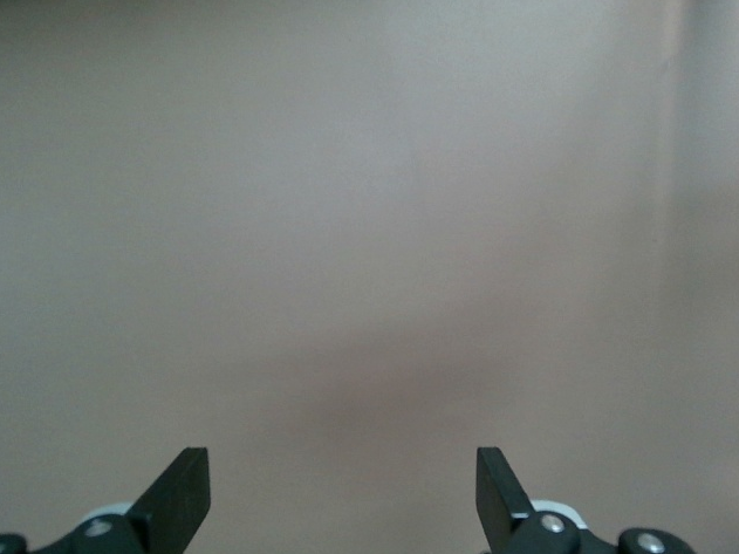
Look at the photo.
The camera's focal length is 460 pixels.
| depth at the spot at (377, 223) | 550 millimeters. |
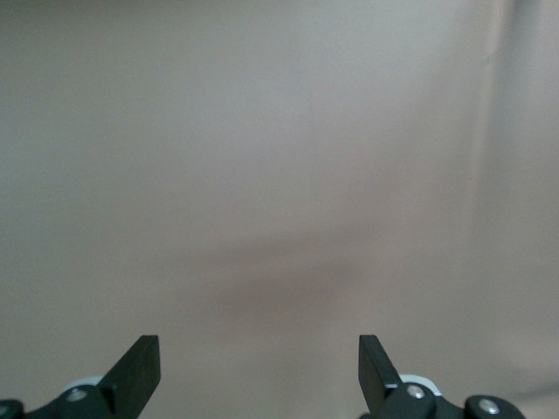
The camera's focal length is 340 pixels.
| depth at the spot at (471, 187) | 625 millimeters. |
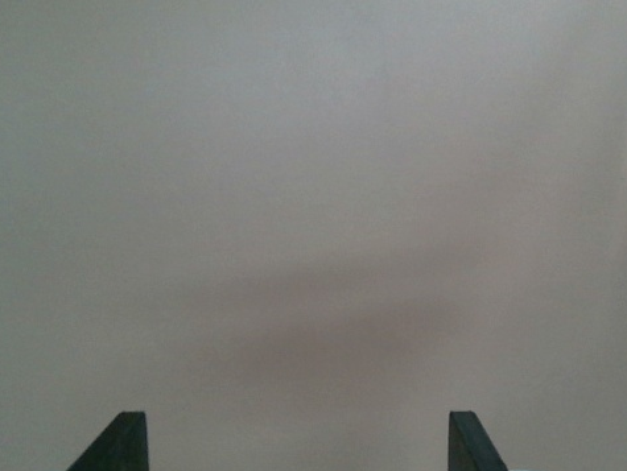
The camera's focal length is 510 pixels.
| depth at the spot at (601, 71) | 583 millimeters. |
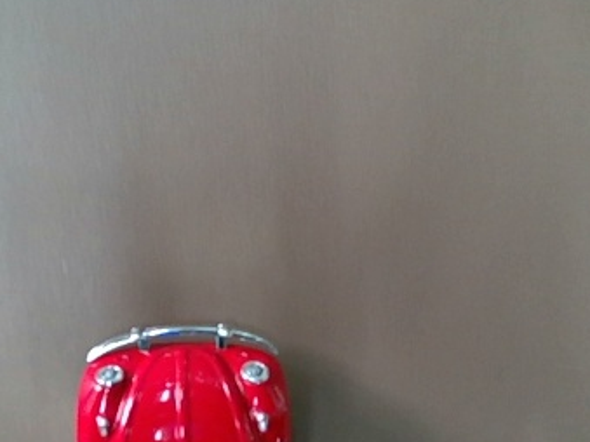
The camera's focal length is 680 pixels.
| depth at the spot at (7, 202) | 148 millimeters. |
